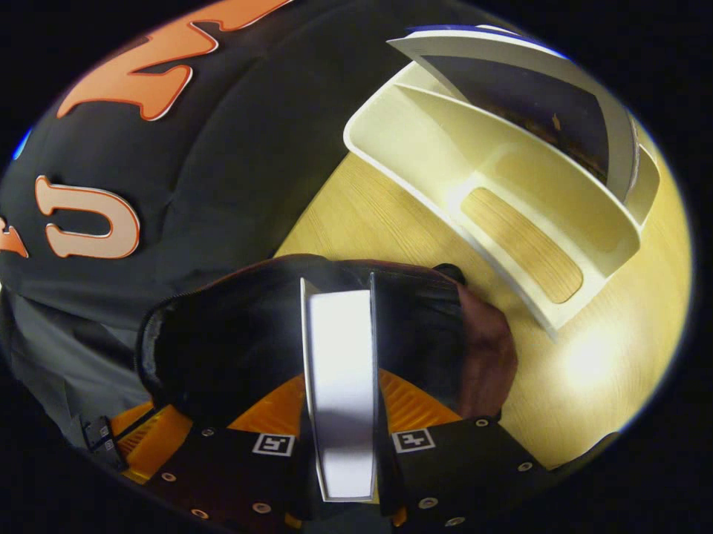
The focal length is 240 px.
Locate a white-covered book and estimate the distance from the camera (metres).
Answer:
[342, 355], 0.116 metres

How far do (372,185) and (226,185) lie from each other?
0.933 ft

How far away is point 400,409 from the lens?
0.092 metres

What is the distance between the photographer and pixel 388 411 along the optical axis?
9.1 cm

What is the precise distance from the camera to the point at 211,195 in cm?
39.3

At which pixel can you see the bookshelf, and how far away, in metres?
(451,164), 0.240 metres

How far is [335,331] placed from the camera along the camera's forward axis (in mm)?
121

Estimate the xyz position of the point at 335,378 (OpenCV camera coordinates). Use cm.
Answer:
(-1.0, 6.6, 11.2)

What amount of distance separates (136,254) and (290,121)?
45.4cm

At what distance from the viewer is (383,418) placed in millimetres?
85

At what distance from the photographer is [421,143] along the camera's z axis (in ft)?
0.673

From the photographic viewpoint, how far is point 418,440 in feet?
0.204

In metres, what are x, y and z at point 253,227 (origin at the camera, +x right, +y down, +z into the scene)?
(-0.241, -0.109, 0.522)

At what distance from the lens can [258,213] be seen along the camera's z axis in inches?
19.63

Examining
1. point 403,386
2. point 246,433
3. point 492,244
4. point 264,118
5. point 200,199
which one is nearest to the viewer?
point 246,433

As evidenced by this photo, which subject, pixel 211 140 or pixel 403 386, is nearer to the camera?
pixel 403 386

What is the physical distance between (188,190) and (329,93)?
340 mm

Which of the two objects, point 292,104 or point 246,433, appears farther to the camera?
point 292,104

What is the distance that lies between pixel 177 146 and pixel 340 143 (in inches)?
13.05
